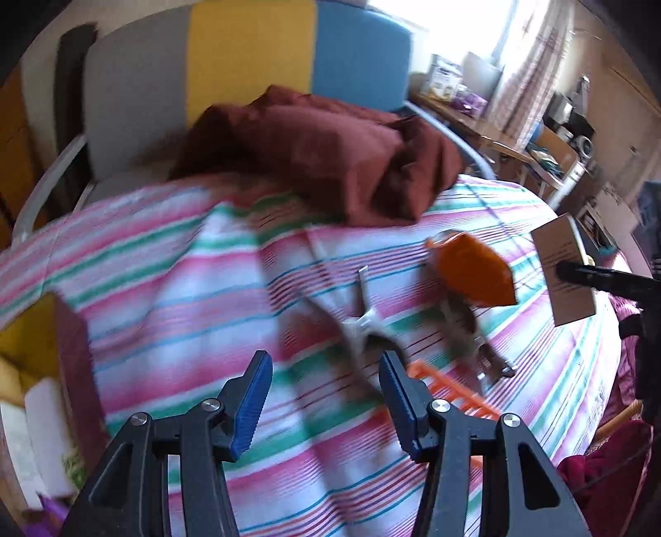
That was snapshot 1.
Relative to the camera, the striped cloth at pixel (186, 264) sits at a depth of 20.0 cm.
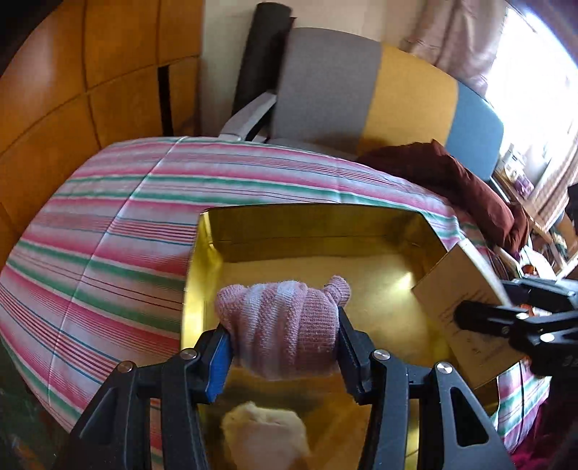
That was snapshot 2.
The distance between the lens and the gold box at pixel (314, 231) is 26.6 cm.
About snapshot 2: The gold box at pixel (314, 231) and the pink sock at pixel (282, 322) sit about 18.4 cm from each other.
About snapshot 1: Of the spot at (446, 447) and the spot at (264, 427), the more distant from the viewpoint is the spot at (264, 427).
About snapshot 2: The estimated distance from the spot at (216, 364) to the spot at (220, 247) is 18.4 cm.
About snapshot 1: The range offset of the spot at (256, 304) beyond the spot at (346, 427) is 4.9 cm.
